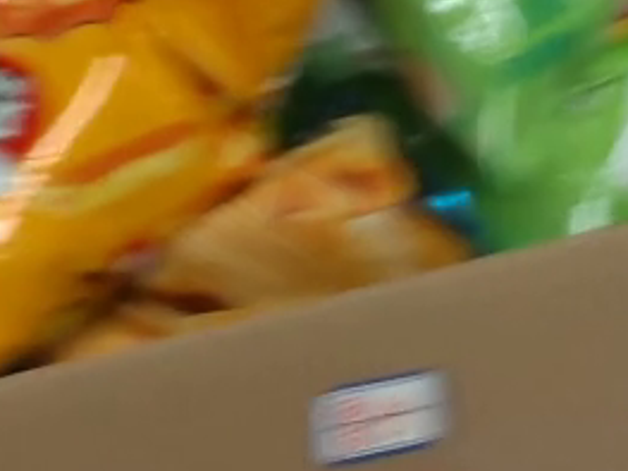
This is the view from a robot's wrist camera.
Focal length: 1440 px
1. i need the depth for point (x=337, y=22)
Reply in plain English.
The camera is 0.520 metres from point (x=337, y=22).
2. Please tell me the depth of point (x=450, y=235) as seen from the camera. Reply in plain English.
About 0.461 metres.
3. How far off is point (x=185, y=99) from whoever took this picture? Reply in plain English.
0.444 metres from the camera.
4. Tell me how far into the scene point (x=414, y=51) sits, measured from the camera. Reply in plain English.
Roughly 0.448 metres.
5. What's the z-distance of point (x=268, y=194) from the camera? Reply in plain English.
Looks like 0.457 metres.
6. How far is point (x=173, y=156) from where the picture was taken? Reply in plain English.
0.441 metres or so.
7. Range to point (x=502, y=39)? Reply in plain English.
0.431 metres, roughly.
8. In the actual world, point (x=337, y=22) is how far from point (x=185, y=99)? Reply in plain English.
Looks like 0.096 metres.
